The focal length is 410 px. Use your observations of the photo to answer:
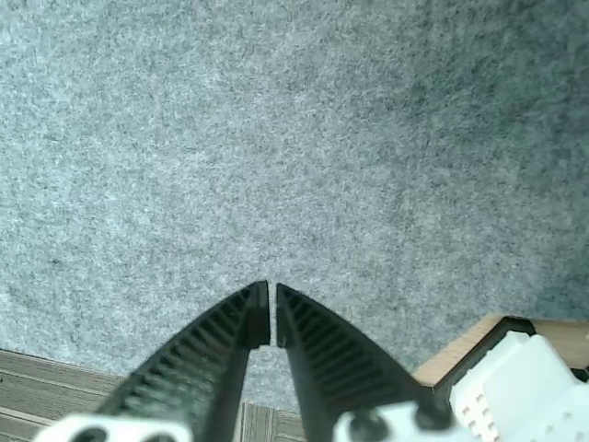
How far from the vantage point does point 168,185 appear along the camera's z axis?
249 millimetres

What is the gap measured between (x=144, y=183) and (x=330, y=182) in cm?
11.4

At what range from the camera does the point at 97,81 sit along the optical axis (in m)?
0.242

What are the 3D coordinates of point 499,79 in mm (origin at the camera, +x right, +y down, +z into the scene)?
(98, -68, 199)

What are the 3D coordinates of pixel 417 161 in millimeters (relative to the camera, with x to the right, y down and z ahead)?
(64, -31, 216)

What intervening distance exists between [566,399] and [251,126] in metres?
0.189

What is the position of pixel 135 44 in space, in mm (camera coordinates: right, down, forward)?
(-87, -98, 231)

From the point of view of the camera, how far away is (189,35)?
0.224m

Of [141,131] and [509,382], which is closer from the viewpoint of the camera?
[509,382]

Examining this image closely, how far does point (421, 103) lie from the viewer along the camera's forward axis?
8.21 inches

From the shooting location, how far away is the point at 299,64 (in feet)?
0.708

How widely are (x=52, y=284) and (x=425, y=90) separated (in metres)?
0.266

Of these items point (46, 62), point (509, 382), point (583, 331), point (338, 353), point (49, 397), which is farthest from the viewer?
point (49, 397)

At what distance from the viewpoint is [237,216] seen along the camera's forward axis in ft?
0.801

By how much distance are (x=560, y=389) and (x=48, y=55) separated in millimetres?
309

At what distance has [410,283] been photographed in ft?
0.763

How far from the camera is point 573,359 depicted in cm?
23.0

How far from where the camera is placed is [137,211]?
25.8cm

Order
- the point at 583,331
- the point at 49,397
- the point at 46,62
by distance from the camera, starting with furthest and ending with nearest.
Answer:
the point at 49,397 → the point at 46,62 → the point at 583,331

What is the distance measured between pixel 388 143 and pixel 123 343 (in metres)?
0.218

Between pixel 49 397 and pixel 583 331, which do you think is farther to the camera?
pixel 49 397

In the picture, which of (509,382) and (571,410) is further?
(509,382)

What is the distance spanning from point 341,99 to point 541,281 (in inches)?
5.51
